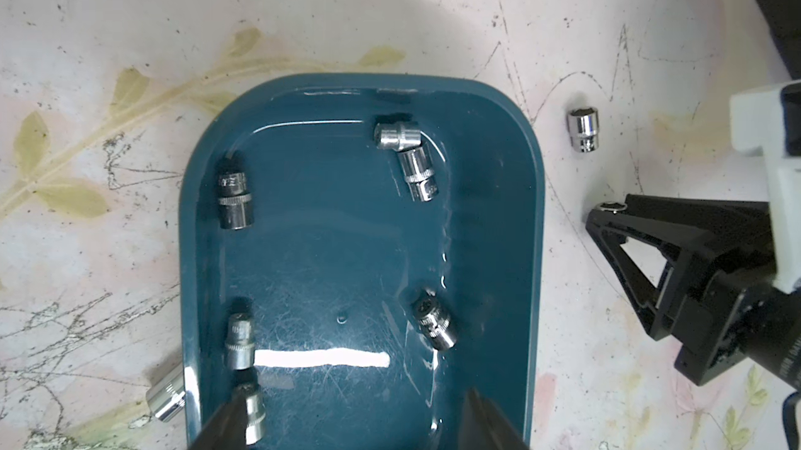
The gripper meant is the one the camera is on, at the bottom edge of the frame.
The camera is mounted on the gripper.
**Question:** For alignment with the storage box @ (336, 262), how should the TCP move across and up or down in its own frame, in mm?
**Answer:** 11 to the left, 58 down

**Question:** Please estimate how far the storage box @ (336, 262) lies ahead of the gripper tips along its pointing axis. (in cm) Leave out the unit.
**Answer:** 13.6

